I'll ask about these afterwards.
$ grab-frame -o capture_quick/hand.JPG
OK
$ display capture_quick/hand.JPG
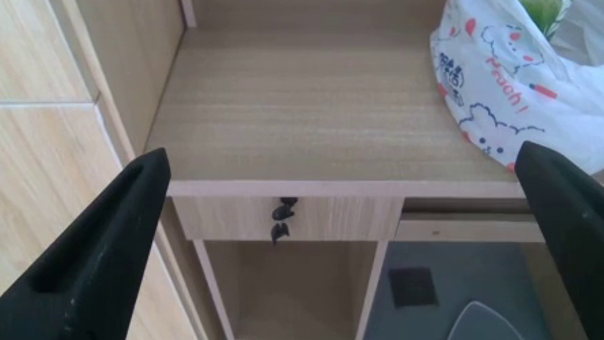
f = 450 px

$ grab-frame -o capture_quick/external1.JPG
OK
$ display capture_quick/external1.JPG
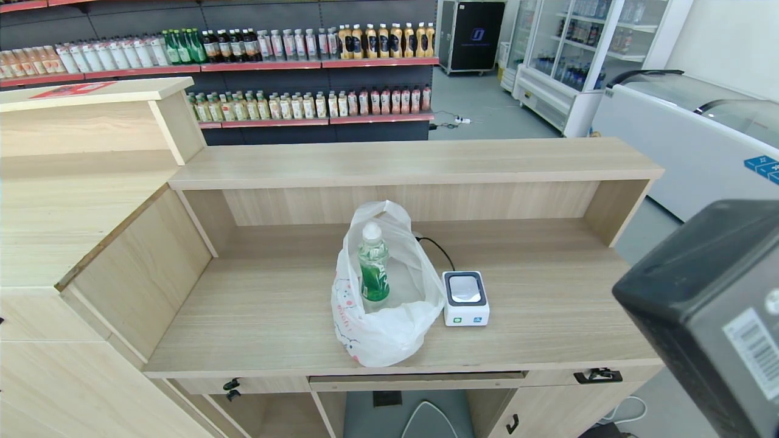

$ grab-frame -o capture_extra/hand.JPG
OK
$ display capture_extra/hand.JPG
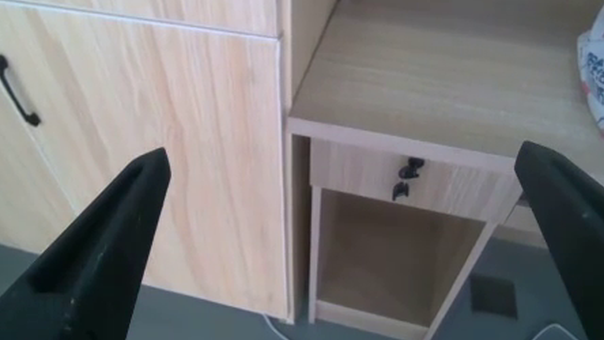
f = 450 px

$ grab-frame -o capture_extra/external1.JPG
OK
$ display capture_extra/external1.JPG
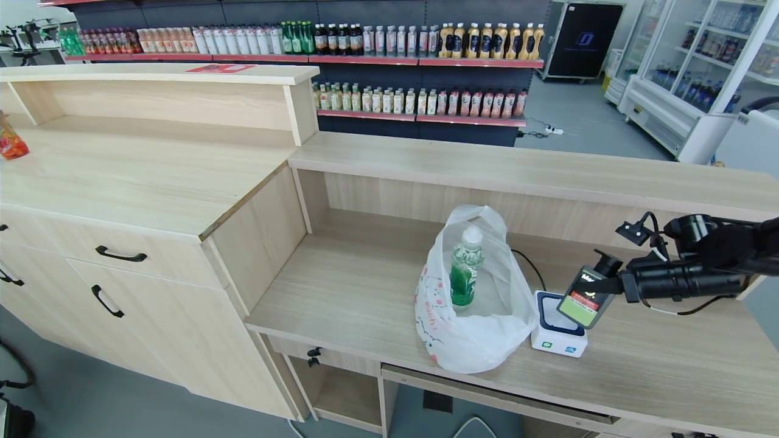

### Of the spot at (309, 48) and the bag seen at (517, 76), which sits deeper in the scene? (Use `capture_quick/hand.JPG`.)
spot at (309, 48)

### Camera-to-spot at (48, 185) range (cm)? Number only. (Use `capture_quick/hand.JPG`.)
48.7

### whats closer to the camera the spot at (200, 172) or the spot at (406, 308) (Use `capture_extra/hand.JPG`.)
spot at (200, 172)

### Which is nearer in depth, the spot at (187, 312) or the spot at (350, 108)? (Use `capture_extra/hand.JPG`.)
spot at (350, 108)

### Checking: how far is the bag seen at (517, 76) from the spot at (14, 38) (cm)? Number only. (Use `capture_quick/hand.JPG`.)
45.8

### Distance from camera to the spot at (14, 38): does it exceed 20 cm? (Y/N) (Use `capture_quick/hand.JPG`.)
Y

